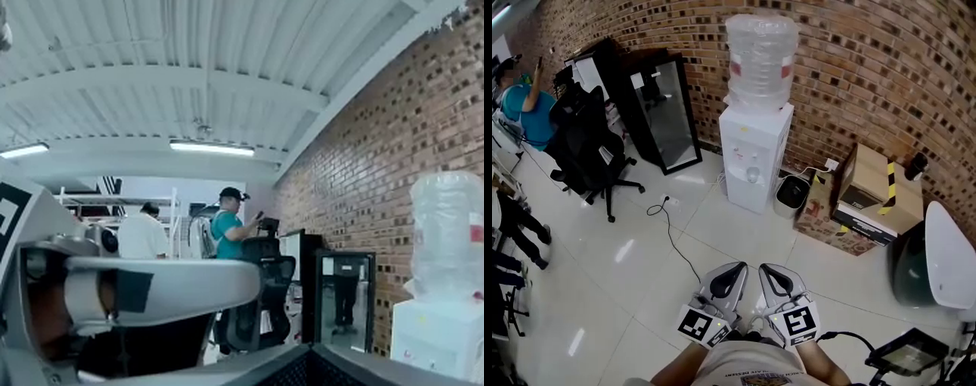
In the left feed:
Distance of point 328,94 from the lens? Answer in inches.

87 inches

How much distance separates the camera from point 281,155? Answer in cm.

368 centimeters

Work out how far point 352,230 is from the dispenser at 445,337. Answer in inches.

47 inches

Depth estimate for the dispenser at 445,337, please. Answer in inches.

11 inches

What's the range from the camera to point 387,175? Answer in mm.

1109 millimeters

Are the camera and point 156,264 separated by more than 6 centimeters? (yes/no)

Yes

